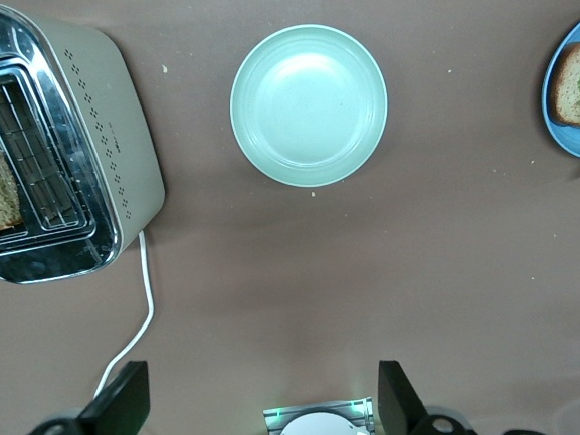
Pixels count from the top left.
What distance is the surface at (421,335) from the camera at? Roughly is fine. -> roughly 647 millimeters
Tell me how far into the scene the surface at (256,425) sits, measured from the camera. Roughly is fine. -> roughly 711 millimeters
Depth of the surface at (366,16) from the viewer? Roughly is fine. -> roughly 481 millimeters
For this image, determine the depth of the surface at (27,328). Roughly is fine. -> roughly 626 millimeters
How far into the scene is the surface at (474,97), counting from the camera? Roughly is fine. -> roughly 517 millimeters
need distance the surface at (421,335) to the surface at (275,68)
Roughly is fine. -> roughly 478 millimeters
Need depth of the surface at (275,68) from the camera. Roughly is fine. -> roughly 490 millimeters
